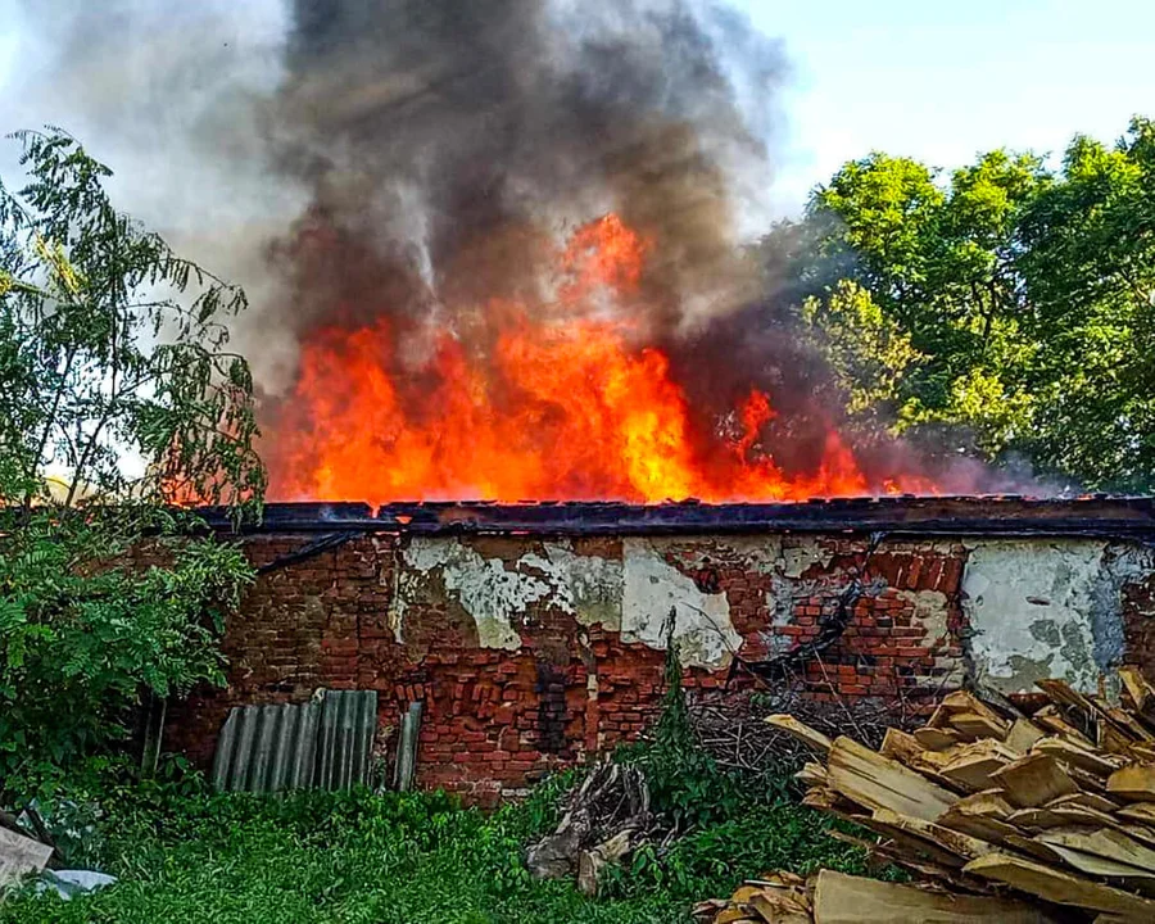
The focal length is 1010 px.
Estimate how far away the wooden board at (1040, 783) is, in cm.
455.9
